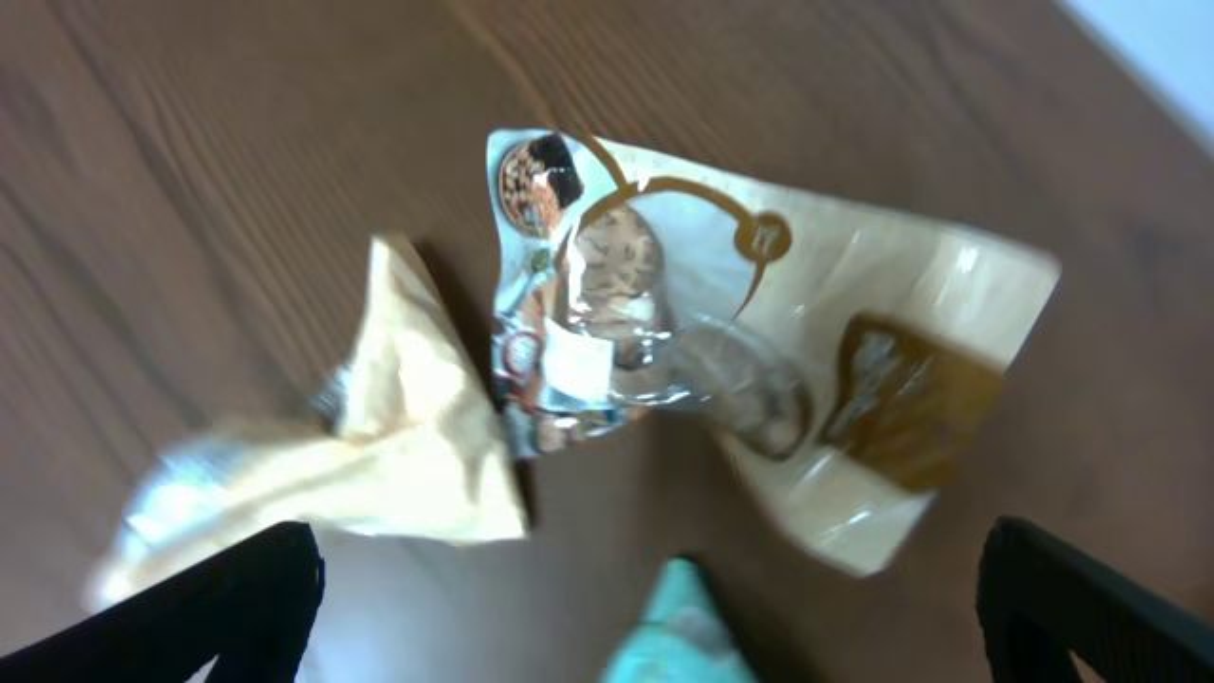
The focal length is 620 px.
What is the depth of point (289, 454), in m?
0.242
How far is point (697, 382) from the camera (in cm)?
27.2
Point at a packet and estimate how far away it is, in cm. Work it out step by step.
Position in the image: (803, 313)
Edges: (501, 264), (978, 423)
Size in pixels = √((978 - 501)² + (423 - 264)²) = 503 px
Physical size ≈ 21.4 cm
Distance from the camera = focal length · physical size / size in pixels = 620 · 21.4 / 503 = 26.4 cm
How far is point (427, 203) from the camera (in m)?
0.337
